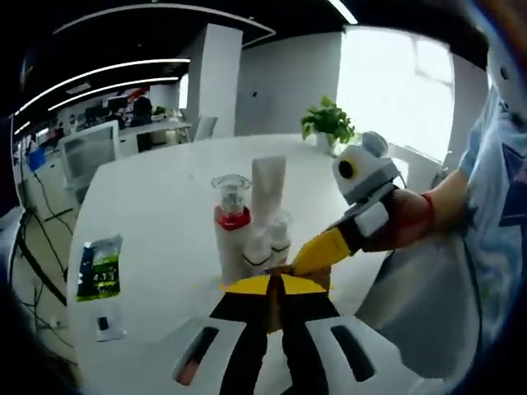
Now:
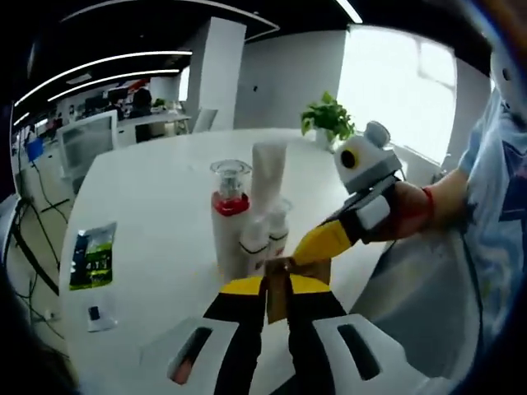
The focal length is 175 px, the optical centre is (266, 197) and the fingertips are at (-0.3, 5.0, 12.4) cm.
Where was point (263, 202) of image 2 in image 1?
[264, 215]
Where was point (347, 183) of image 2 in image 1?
[345, 194]
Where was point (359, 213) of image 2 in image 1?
[358, 220]
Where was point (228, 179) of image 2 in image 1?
[229, 195]
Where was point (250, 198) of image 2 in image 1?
[251, 212]
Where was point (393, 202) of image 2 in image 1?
[391, 209]
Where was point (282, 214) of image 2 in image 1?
[283, 226]
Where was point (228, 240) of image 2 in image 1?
[232, 253]
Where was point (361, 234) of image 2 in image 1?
[360, 241]
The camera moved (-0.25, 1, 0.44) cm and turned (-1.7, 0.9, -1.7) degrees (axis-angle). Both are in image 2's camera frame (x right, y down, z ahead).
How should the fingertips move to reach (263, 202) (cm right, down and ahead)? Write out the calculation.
In image 1: (264, 215)
Lens distortion: small
Without the rotation = (264, 215) rotated by (1.7, -0.9, 1.7) degrees = (261, 210)
Shift in y = 210 - 202 = 8 px, too small to triangulate
Depth ≈ 21.0 cm
Right of the camera = (x - centre x) × depth / focal length = (263 - 266) × 21.0 / 175 = -0.4 cm
Down from the camera = (y - centre y) × depth / focal length = (202 - 197) × 21.0 / 175 = 0.6 cm
Offset = (right, down, depth) - fingertips = (-0.4, 0.6, 21.0) - (-0.3, 5.0, 12.4) = (-0.1, -4.4, 8.6) cm
Between the fingers? no
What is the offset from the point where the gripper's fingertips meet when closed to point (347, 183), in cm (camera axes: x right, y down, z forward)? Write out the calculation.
In image 1: (345, 194)
Lens distortion: small
Without the rotation = (345, 194) rotated by (1.7, -0.9, 1.7) degrees = (342, 191)
Shift in y = 191 - 183 = 8 px, too small to triangulate
Depth ≈ 20.5 cm
Right of the camera ≈ 10.2 cm
Down from the camera ≈ -1.7 cm
Offset = (right, down, depth) - fingertips = (10.2, -1.7, 20.5) - (-0.3, 5.0, 12.4) = (10.5, -6.7, 8.1) cm
Between the fingers? no
